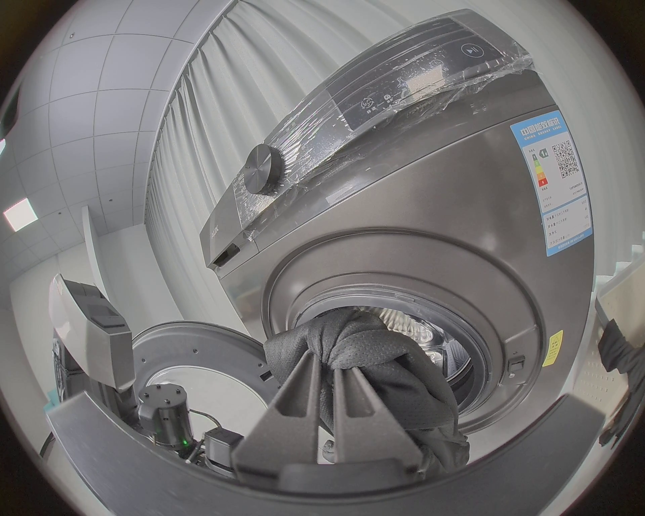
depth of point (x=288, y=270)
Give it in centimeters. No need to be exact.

25 centimeters

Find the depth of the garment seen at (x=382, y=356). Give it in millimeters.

72 millimeters

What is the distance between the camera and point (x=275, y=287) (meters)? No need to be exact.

0.28 meters

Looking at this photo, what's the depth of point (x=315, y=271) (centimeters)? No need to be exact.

23 centimeters

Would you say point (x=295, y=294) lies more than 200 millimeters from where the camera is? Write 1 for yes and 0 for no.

1

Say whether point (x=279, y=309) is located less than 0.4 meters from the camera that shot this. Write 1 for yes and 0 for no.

1

